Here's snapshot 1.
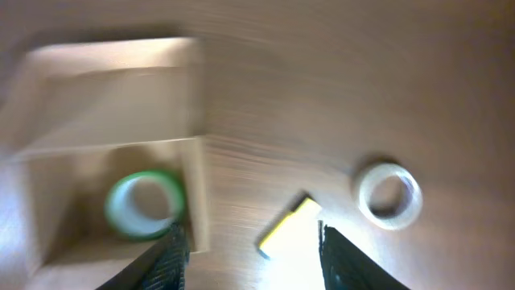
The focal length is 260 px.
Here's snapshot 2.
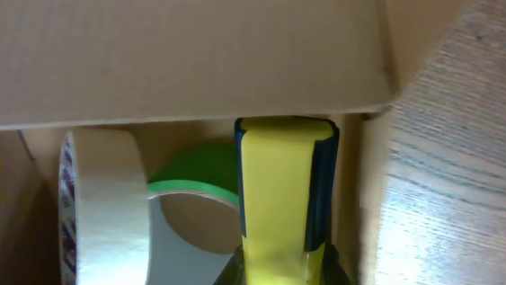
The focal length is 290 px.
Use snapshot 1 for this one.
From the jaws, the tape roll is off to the right as seen in the photo.
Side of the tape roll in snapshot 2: left.
